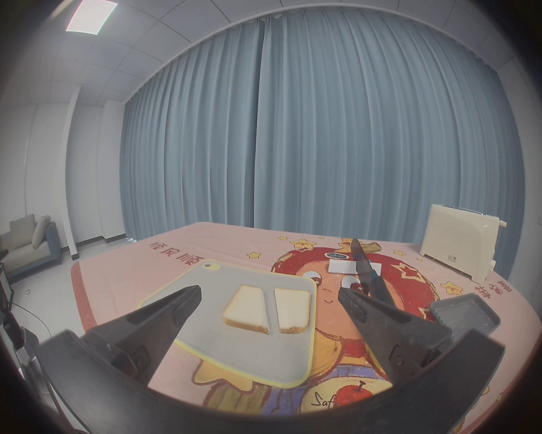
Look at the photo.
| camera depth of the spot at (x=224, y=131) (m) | 1.103 |
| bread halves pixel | (x=247, y=308) |
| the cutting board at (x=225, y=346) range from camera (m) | 0.128 |
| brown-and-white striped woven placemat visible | False |
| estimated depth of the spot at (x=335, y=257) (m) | 0.355 |
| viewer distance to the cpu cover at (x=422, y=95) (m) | Not visible |
